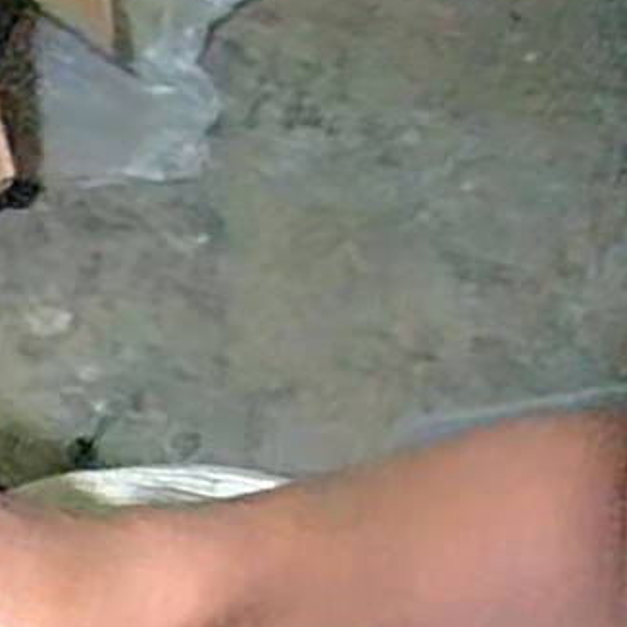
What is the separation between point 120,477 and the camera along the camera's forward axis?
0.68 meters

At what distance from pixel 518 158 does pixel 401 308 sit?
0.551 feet

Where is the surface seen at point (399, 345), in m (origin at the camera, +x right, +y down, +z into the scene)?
(0.060, 0.022, 0.970)

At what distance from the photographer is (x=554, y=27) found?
3.664 feet

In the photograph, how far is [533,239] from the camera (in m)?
1.02

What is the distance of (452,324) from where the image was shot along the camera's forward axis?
0.98m

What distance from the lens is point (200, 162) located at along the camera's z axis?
106.9 cm

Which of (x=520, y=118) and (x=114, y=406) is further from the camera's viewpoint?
(x=520, y=118)

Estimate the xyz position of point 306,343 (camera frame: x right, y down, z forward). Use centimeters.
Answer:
(-0.4, 2.0, 97.6)

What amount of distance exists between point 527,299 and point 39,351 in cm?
34.5

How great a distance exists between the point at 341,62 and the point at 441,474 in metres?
0.73

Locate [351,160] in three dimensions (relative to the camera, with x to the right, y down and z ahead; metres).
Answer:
(0.029, -0.118, 1.069)

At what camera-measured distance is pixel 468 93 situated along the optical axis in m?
1.09

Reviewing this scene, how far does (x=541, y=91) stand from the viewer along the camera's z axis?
1.09 m

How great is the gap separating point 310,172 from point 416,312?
0.15 m

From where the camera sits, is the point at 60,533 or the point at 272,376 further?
the point at 272,376

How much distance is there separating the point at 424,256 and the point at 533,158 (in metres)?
0.13

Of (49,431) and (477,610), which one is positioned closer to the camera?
(477,610)

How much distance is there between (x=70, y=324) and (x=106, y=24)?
0.27m

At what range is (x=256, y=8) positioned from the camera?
1151 mm

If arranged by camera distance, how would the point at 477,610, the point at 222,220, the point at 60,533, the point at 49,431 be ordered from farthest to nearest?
the point at 222,220
the point at 49,431
the point at 477,610
the point at 60,533

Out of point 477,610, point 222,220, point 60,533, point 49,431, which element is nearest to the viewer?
point 60,533

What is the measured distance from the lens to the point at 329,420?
939 mm
